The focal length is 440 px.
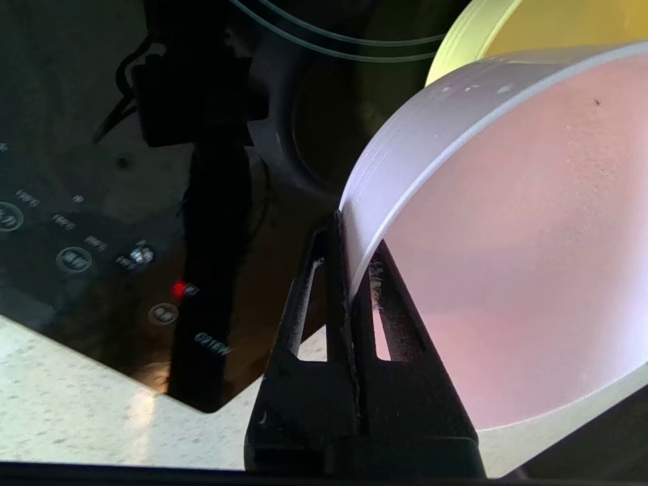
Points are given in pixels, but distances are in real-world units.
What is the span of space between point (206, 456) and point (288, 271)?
149 mm

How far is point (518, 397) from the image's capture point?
0.164 metres

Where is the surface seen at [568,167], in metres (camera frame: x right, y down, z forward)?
(0.083, -0.026, 0.155)

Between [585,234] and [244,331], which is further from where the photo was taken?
[244,331]

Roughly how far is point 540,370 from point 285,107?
13.9 cm

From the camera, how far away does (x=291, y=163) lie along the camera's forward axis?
0.185 metres

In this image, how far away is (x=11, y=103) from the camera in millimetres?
144

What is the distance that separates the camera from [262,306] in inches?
8.68

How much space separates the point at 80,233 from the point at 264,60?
10.2 centimetres

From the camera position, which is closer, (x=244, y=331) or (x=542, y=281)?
(x=542, y=281)

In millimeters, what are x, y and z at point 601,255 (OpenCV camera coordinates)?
(100, 5, 164)

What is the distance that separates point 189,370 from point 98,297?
0.066m

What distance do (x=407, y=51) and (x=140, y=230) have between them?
13.1cm

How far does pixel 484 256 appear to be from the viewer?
173 mm

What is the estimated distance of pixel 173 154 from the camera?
0.556 feet

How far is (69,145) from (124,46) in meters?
0.042

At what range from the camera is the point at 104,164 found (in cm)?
16.4

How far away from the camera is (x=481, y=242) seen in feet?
0.560

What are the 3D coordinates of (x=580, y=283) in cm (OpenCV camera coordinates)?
(9.5, 1.5, 16.8)

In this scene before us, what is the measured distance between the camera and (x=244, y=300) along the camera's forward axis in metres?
0.216
